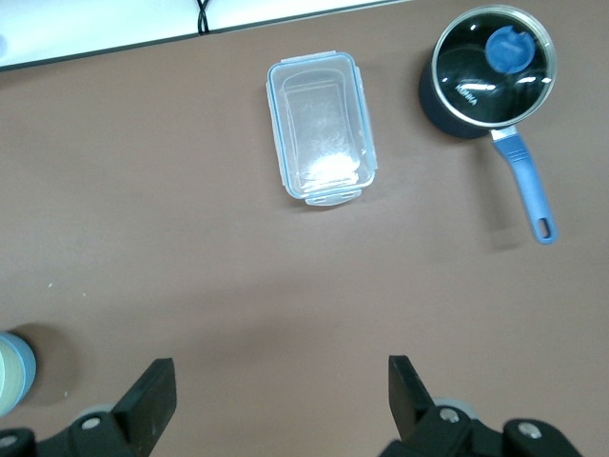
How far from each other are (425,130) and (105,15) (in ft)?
1.864

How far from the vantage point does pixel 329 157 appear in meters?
0.586

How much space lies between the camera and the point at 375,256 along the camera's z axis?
0.604 meters

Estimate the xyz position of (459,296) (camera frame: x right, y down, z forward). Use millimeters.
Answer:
(250, 109, 602)

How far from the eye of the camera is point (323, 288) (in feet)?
1.992

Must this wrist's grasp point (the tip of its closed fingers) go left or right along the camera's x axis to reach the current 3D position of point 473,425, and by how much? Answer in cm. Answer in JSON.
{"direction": "right", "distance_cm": 5.7}

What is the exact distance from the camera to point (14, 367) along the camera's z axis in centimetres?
55.0

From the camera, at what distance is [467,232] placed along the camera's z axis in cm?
60.1

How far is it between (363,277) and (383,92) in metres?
0.306

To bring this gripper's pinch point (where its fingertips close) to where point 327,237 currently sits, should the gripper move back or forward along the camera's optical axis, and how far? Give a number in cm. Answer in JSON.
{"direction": "forward", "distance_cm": 44.2}

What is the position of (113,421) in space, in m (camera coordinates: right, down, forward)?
(-0.058, 0.057, 0.109)

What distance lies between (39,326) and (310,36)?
0.663 meters

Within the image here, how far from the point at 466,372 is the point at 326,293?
0.868ft

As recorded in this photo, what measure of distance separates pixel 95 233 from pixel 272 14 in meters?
0.469

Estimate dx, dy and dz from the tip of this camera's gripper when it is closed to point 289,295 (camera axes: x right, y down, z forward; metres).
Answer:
(-0.017, 0.048, 0.444)

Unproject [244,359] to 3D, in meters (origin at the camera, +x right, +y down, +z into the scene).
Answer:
(-0.103, 0.213, 0.605)

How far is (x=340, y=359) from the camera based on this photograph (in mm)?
602

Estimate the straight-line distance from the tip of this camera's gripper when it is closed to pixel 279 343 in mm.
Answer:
461

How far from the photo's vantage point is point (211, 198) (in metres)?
0.607

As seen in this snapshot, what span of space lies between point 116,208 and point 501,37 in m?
0.648

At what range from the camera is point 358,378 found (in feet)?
1.971

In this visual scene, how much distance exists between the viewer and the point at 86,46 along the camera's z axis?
61.2 cm
